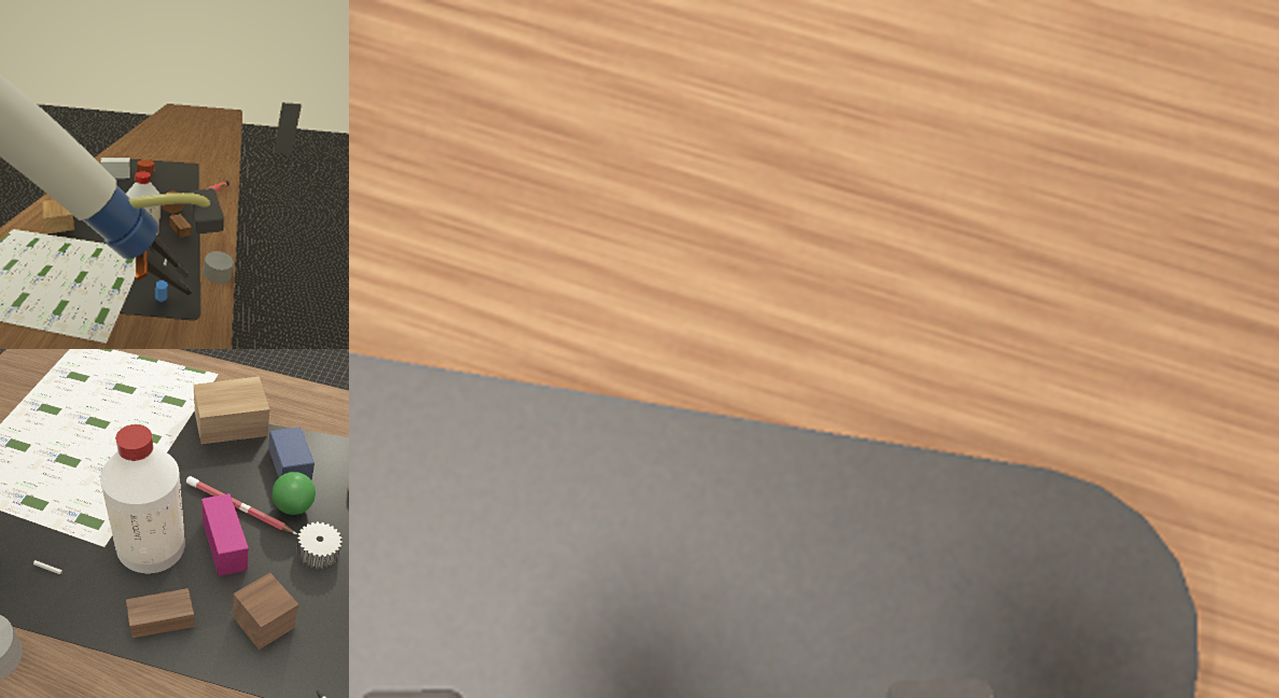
The distance between the camera and the spot at pixel (670, 401) comes out to 166 millimeters.
The image puts the spot at pixel (982, 354) at a depth of 166 millimeters.
The segment joining the spot at pixel (997, 82) and the spot at pixel (869, 401) has a length of 28 millimeters.
The vector from the spot at pixel (670, 401) to the spot at pixel (808, 612) has a length of 20 millimeters.
The spot at pixel (1205, 404) is at a depth of 165 millimeters.
The distance between the camera and the spot at pixel (869, 401) comes out to 165 millimeters.
